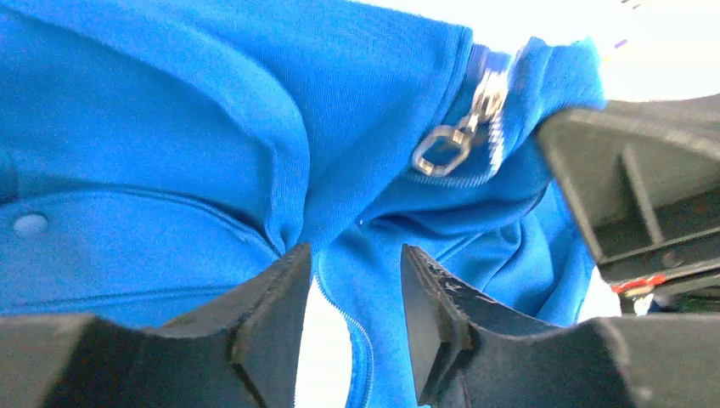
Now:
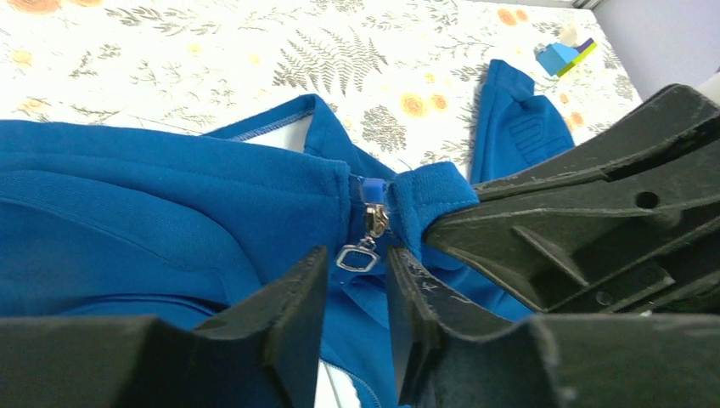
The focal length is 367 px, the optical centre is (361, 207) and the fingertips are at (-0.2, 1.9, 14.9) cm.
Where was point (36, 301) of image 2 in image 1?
[31, 175]
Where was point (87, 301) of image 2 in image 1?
[89, 187]
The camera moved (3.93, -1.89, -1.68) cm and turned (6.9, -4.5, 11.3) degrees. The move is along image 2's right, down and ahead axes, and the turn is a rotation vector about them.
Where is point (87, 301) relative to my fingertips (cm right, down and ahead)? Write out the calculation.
Same point in image 1: (89, 187)
Lens distortion: small
Corrected for the turn = (89, 187) rotated by (-6.9, 4.5, -11.3) degrees = (134, 280)
Disparity in x = 134 - 87 = 47 px
Pixels from centre = 134 - 361 = -227 px
Depth = (focal length * move right - pixels from centre * move ahead) / disparity = (367 * 3.93 - (-227) * (-1.68)) / 47 = (1442.31 - 381.36) / 47 = 1060.95 / 47 = 22.6 cm
Right of the camera ~ -17.2 cm
Down from the camera ~ 5.8 cm
Offset = (right, down, depth) - fingertips = (-17.2, 5.8, 22.6) - (-0.2, 1.9, 14.9) = (-17.0, 3.9, 7.7) cm
Would closing now pinch that exact spot? no
